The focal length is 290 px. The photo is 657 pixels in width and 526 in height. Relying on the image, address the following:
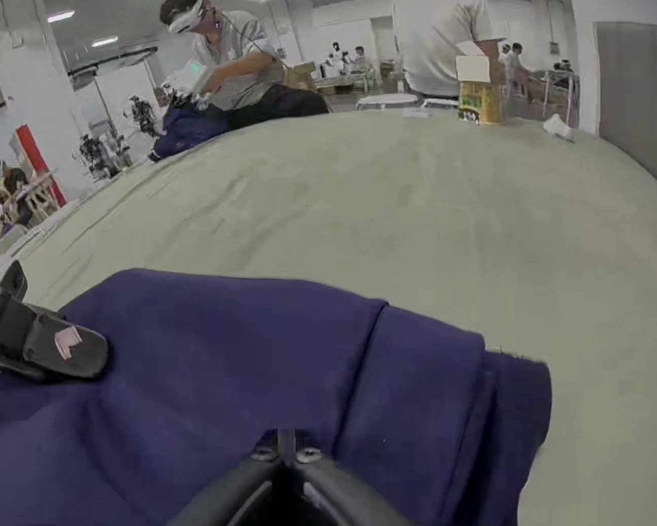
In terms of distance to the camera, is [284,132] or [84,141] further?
[84,141]

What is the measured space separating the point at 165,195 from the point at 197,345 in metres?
0.449

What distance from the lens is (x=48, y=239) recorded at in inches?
23.39

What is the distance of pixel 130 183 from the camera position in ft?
2.410

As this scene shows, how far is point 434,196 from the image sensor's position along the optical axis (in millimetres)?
297

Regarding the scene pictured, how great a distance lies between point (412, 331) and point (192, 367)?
11.8 cm

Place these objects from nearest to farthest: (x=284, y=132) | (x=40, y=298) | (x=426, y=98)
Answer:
(x=40, y=298)
(x=284, y=132)
(x=426, y=98)

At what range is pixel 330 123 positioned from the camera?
0.734 m

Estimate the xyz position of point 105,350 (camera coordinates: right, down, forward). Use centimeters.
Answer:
(-15.1, 5.5, 15.1)

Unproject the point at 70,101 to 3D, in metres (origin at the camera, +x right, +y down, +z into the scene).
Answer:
(-3.657, -2.672, 2.738)

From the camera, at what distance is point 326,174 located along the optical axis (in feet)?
1.289

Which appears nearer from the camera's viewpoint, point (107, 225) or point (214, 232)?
point (214, 232)

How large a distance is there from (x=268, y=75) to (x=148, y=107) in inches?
135.55

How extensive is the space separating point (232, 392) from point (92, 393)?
0.322 feet

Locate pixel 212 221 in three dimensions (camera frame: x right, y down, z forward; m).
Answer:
(-0.140, -0.054, 0.336)

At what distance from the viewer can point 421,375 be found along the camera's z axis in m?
0.115

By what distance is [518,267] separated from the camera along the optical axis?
19.6 centimetres

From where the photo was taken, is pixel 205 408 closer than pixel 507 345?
Yes

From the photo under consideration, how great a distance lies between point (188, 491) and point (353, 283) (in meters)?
0.164

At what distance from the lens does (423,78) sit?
1075 millimetres

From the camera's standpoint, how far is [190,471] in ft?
0.301

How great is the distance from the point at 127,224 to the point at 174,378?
0.419 m

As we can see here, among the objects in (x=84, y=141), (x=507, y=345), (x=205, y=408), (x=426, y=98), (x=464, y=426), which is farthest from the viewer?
(x=84, y=141)
